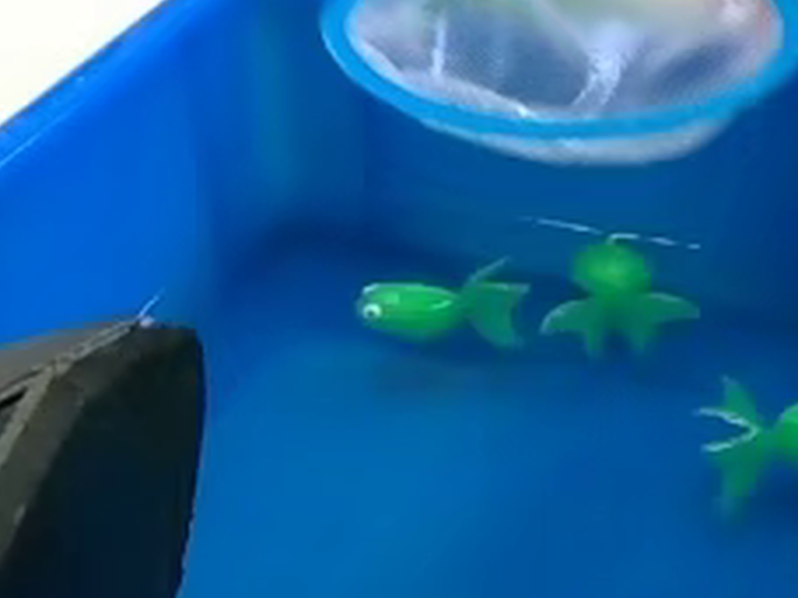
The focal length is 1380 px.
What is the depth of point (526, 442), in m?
0.296
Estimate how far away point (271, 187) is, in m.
0.328
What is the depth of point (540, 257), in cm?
32.4
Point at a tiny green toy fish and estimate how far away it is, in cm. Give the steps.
Location: (404, 309)
Edges: (363, 293), (517, 305)
Size in the image = √((517 − 363)² + (305 − 293)²) = 154 px
Actual size ≈ 3.7 cm
Depth = focal length × actual size ÷ size in the image = 1380 × 3.7 ÷ 154 = 33.2 cm
